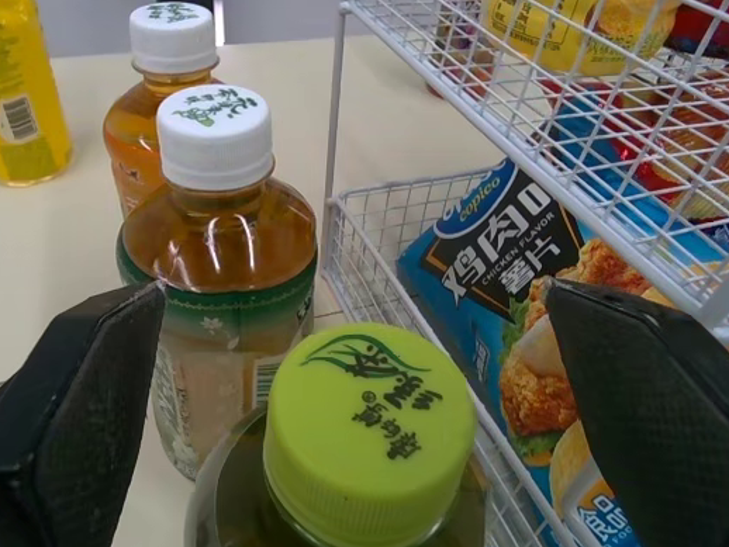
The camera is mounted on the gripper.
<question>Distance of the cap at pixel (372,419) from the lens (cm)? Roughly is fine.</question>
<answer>7 centimetres</answer>
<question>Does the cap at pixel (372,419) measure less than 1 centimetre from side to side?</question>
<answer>no</answer>
